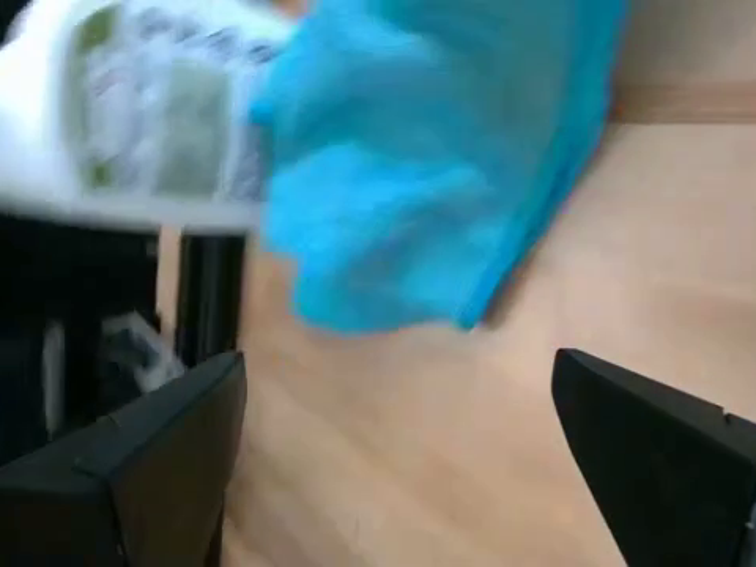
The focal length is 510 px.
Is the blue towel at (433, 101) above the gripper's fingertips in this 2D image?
yes
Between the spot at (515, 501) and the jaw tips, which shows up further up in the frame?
the jaw tips
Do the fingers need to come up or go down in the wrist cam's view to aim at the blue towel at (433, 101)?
up
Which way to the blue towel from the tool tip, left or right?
right
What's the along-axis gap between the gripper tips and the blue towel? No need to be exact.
3 inches
